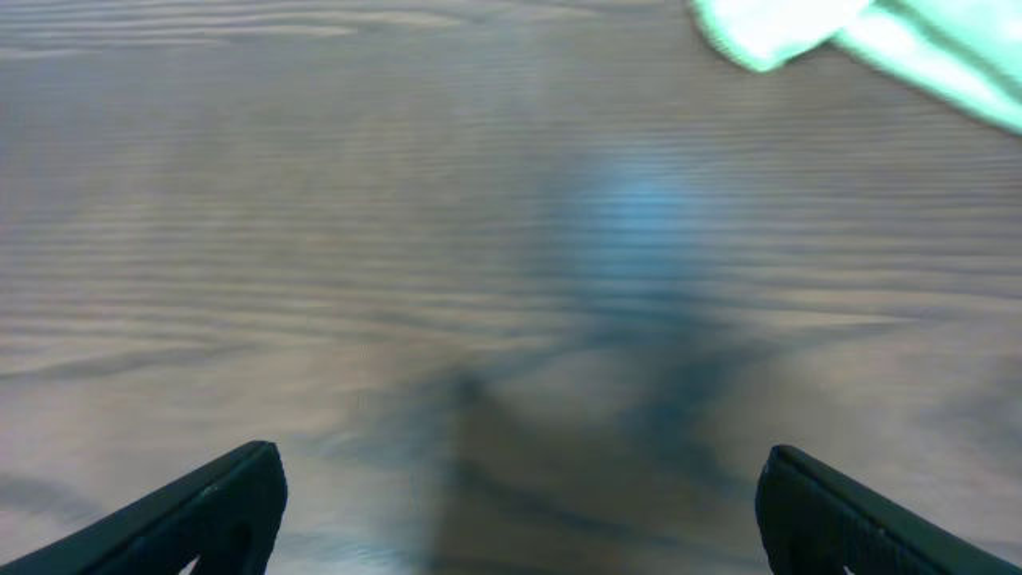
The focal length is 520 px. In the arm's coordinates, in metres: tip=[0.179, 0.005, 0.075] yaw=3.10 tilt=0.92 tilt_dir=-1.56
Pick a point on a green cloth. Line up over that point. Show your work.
Green cloth: pixel (942, 42)
Spot straight below the gripper: (529, 504)
Error right in the image: about 0.190 m
Error up in the image: about 0.193 m
Image right, in the arm's axes = (cos(yaw), sin(yaw)) = (cos(3.10), sin(3.10)) = (-0.999, 0.042)
Image up, in the arm's axes = (-sin(yaw), cos(yaw)) = (-0.042, -0.999)
Move = error right * image right + error up * image up = 0.190 * (-0.999, 0.042) + 0.193 * (-0.042, -0.999) = (-0.198, -0.185) m
New position = tip + move = (0.179, 0.005) + (-0.198, -0.185) = (-0.019, -0.180) m
Length of the move = sqrt((-0.198)^2 + (-0.185)^2) = 0.271 m
Lined up already (within 0.02 m)? 0.271 >= 0.02, so no
